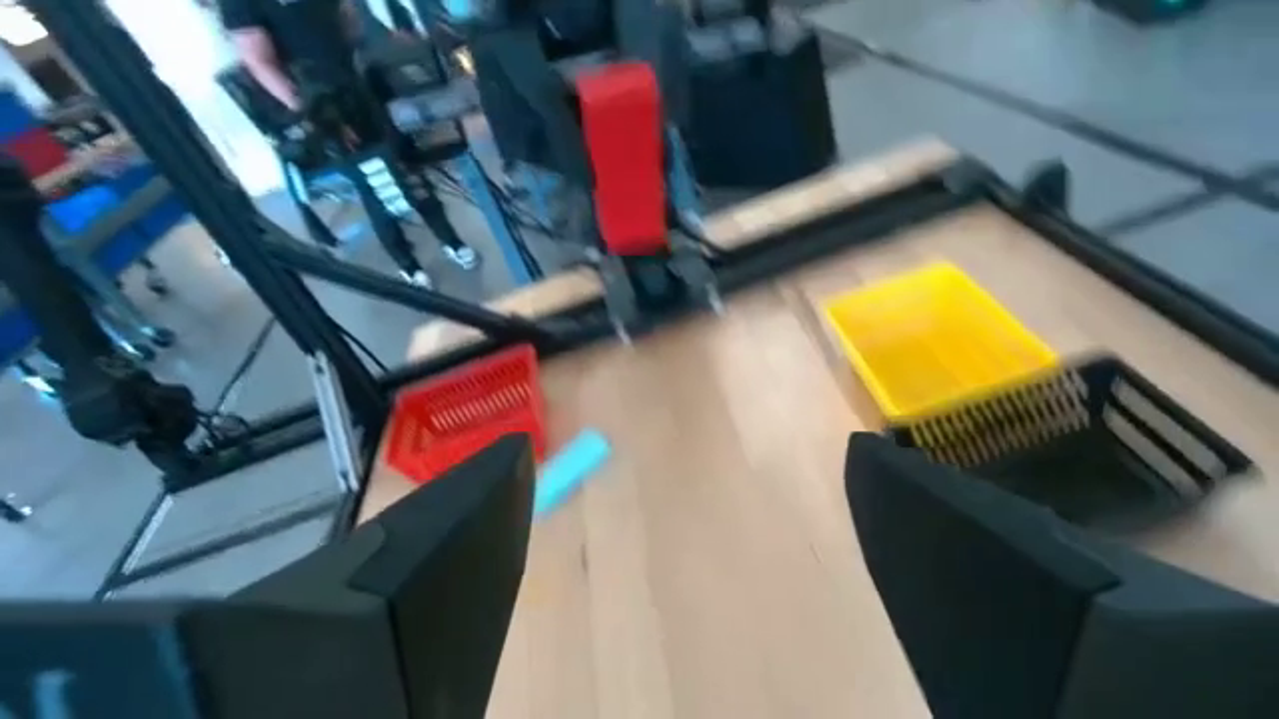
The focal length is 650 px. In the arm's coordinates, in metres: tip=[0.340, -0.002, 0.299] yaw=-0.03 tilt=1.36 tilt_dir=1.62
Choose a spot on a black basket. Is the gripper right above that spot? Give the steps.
Black basket: at (1082, 440)
Spot straight below the gripper: below the image
Offset right in the image ≈ 0.198 m
Offset up in the image ≈ 0.245 m
Image right, in the arm's axes = (cos(yaw), sin(yaw)) = (cos(-0.03), sin(-0.03)) = (1.000, -0.030)
Image up, in the arm's axes = (-sin(yaw), cos(yaw)) = (0.030, 1.000)
Move = offset right * image right + offset up * image up = 0.198 * (1.000, -0.030) + 0.245 * (0.030, 1.000) = (0.205, 0.239) m
Target = tip + move = (0.340, -0.002) + (0.205, 0.239) = (0.545, 0.237) m
Distance to move = sqrt(0.205^2 + 0.239^2) = 0.315 m
Lined up (within 0.02 m)? 0.315 >= 0.02, so no
